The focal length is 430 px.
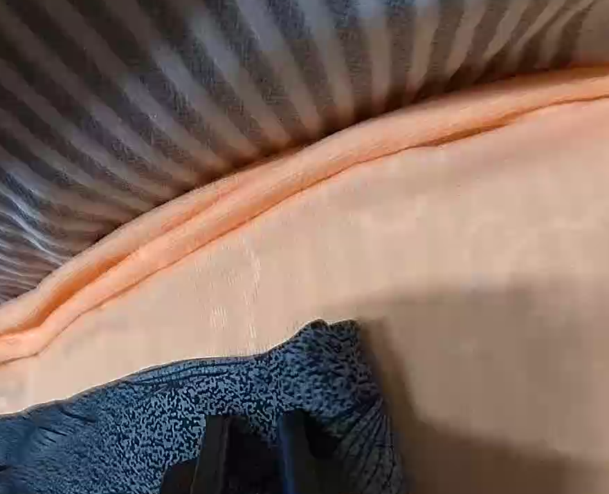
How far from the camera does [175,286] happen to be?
0.548 feet

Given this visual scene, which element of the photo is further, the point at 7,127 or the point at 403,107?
the point at 403,107

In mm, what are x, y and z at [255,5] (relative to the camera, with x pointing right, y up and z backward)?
(-10, 58, -90)

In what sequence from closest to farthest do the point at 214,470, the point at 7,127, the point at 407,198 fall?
the point at 214,470 → the point at 7,127 → the point at 407,198

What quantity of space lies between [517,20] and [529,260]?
71 millimetres

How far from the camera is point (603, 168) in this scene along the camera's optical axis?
114 mm

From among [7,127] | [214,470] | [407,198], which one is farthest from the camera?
[407,198]

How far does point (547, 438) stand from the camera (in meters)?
0.097

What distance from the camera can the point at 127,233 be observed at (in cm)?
17.2

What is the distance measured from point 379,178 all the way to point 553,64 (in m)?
0.078

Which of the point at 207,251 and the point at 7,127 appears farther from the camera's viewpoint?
the point at 207,251

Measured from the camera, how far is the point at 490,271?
0.121 meters

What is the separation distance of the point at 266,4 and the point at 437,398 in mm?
113

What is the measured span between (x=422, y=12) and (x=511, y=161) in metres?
0.057

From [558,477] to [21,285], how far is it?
0.250 m

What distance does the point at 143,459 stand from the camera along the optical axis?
4.95 inches

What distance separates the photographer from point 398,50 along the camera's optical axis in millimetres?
110

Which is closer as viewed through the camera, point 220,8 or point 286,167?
point 220,8

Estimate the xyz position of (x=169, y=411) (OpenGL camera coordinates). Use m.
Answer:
(-0.044, -0.053, -0.128)

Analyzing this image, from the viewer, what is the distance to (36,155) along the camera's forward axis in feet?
0.384

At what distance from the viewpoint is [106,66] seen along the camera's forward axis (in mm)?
96

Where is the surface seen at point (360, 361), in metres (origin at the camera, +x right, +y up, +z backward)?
(0.017, -0.033, -0.121)

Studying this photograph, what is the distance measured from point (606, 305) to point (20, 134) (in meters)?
0.180
